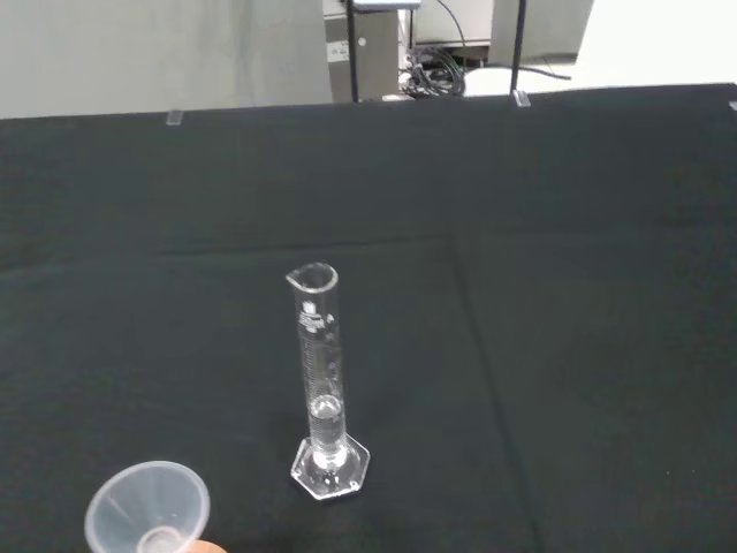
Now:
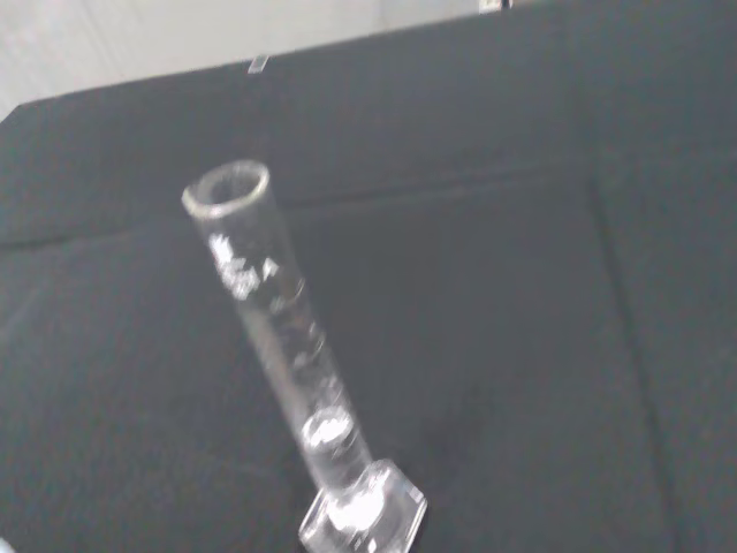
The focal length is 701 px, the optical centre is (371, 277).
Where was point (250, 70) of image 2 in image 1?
[168, 123]
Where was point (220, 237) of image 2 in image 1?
[308, 303]
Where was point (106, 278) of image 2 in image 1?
[85, 301]
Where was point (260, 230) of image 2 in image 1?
[330, 299]
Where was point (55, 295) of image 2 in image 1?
[42, 314]
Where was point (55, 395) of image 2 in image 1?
[71, 394]
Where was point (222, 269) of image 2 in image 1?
[304, 317]
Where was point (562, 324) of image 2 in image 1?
[440, 343]
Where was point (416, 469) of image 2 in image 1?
[359, 435]
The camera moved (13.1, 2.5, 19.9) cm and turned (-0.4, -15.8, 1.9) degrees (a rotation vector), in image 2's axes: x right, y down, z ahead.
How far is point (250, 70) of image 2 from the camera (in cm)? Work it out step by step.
In image 1: (168, 123)
Lens distortion: small
Without the rotation = (168, 123) rotated by (0.4, 15.8, -1.9) degrees = (362, 128)
Disparity in x = 362 - 250 = 112 px
Pixels from centre = 362 - 371 = -9 px
Depth = (focal length * move right - pixels from centre * move ahead) / disparity = (701 * 13.1 - (-9) * 19.9) / 112 = (9183.1 - (-179.1)) / 112 = 9362.2 / 112 = 83.6 cm
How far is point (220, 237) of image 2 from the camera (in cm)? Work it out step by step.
In image 1: (308, 303)
Lens distortion: small
Without the rotation = (308, 303) rotated by (0.4, 15.8, -1.9) degrees = (504, 297)
Disparity in x = 504 - 220 = 284 px
Pixels from centre = 504 - 371 = 133 px
Depth = (focal length * move right - pixels from centre * move ahead) / disparity = (701 * 13.1 - 133 * 19.9) / 284 = (9183.1 - 2646.7) / 284 = 6536.4 / 284 = 23.0 cm
